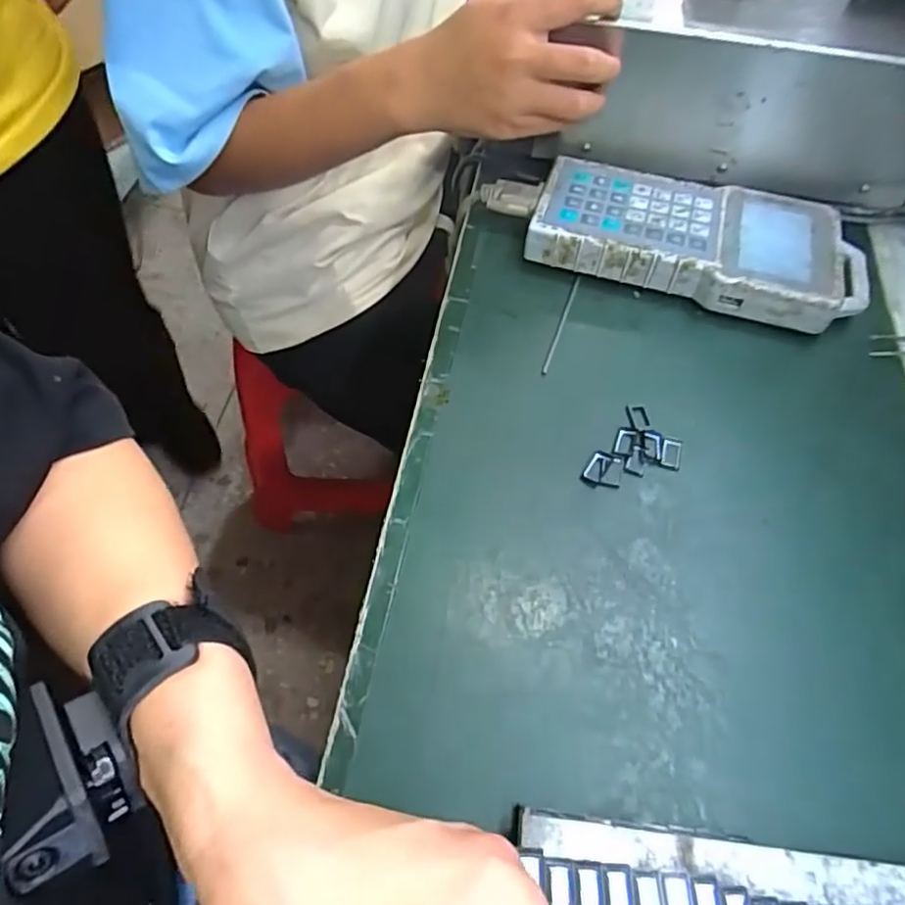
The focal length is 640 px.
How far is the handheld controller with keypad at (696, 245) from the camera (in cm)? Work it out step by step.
Opposite edges: (534, 209), (870, 286)
Real span ≈ 24.4 cm
Span in pixels = sqrt((870 - 534)^2 + (286 - 209)^2) = 345 px
Depth = focal length * real span / span in pixels = 640 * 24.4 / 345 = 45.3 cm
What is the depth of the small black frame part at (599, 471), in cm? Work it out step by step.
Opposite edges: (583, 470), (620, 483)
Real span ≈ 2.3 cm
Span in pixels = sqrt((620 - 583)^2 + (483 - 470)^2) = 39 px
Depth = focal length * real span / span in pixels = 640 * 2.3 / 39 = 37.7 cm
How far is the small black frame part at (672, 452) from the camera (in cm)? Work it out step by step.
Opposite edges: (673, 439), (669, 469)
Real span ≈ 1.8 cm
Span in pixels = sqrt((673 - 669)^2 + (469 - 439)^2) = 30 px
Depth = focal length * real span / span in pixels = 640 * 1.8 / 30 = 38.4 cm
